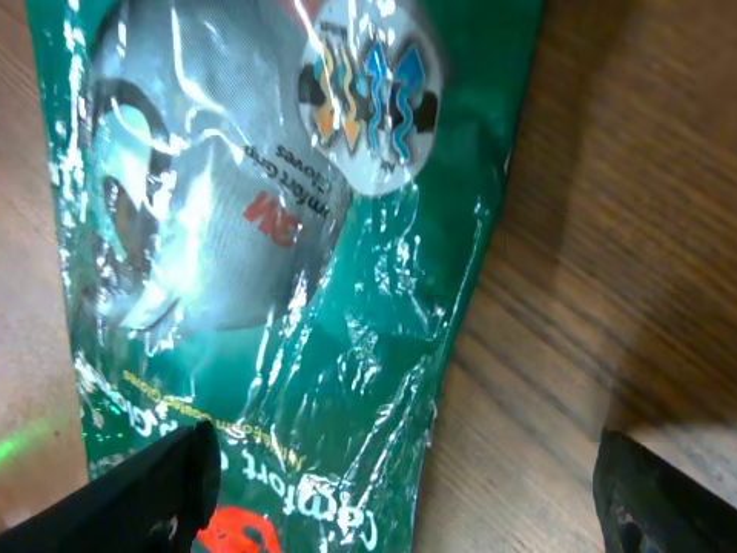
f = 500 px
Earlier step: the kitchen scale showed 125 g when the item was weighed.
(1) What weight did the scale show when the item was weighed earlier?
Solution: The scale showed 125 g.
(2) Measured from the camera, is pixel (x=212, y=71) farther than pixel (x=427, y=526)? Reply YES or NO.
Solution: NO.
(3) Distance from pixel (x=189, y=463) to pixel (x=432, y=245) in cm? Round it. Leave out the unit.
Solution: 6
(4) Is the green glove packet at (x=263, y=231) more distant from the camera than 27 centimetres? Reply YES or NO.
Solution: NO.
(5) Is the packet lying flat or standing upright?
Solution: It is lying flat.
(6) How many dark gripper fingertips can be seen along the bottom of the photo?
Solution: There are two.
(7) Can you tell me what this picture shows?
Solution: A shiny green packet of 3M Comfort Grip Gloves lies on a brown wood-grain surface, with two dark gripper fingertips at the bottom of the view.
